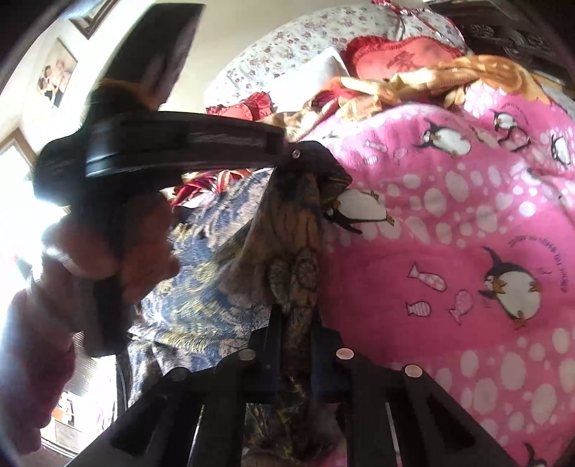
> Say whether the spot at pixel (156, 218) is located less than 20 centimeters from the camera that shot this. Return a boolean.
True
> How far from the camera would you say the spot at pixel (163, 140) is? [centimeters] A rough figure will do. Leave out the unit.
6
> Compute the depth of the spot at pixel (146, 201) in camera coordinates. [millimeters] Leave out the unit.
95
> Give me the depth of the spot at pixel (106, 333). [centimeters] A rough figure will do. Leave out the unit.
9
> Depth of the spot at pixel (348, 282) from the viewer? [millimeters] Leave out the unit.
129
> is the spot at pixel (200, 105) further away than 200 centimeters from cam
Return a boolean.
False
